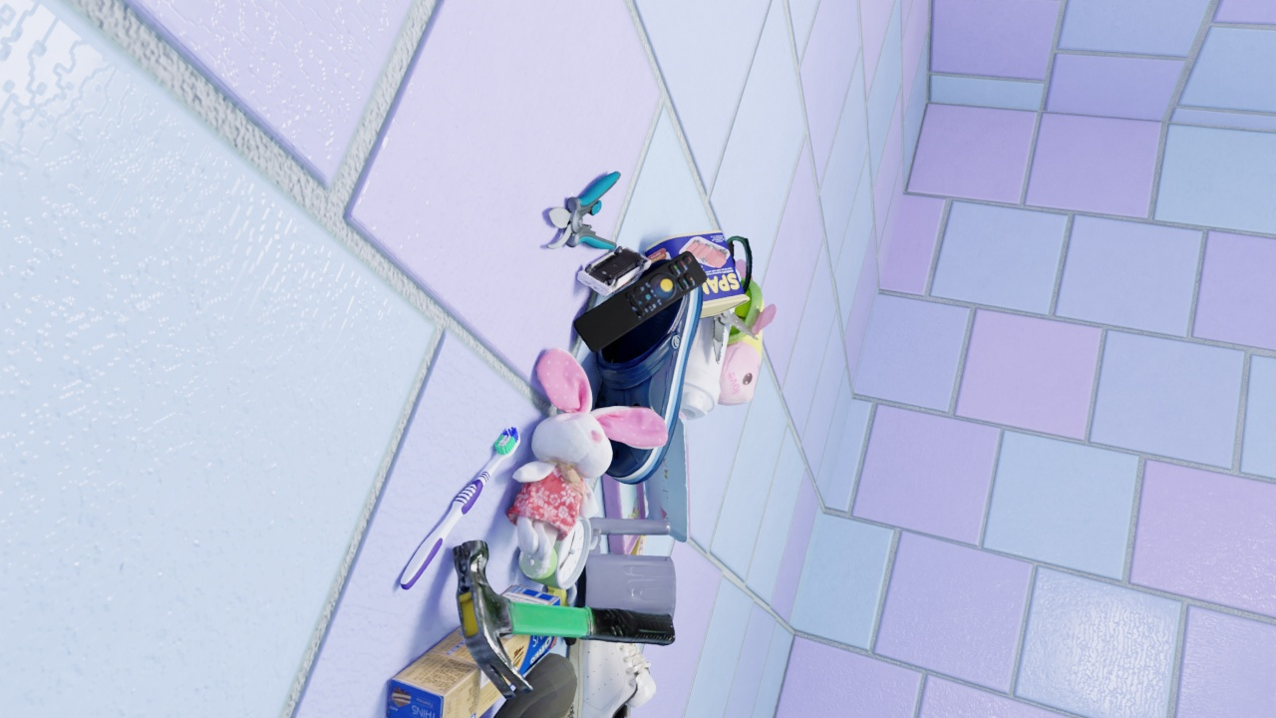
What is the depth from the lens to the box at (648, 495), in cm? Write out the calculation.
Edge pixels: (680, 418), (685, 541)
Actual size parallel to the image plane ≈ 15.2 cm
Apparent size = √((685 - 680)² + (541 - 418)²) = 123 px
Focal length ≈ 910 px
Depth = focal length · actual size / apparent size = 910 · 15.2 / 123 = 112.5 cm
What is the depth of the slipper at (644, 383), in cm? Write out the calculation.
Edge pixels: (673, 301), (635, 484)
Actual size parallel to the image plane ≈ 20.3 cm
Apparent size = √((673 - 635)² + (484 - 301)²) = 187 px
Depth = focal length · actual size / apparent size = 910 · 20.3 / 187 = 98.8 cm
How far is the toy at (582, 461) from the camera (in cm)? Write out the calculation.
Edge pixels: (521, 553), (660, 415)
Actual size parallel to the image plane ≈ 19.0 cm
Apparent size = √((660 - 521)² + (553 - 415)²) = 196 px
Depth = focal length · actual size / apparent size = 910 · 19.0 / 196 = 88.2 cm
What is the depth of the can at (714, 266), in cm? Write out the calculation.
Edge pixels: (677, 235), (723, 312)
Actual size parallel to the image plane ≈ 10.7 cm
Apparent size = √((723 - 677)² + (312 - 235)²) = 90 px
Depth = focal length · actual size / apparent size = 910 · 10.7 / 90 = 108.2 cm
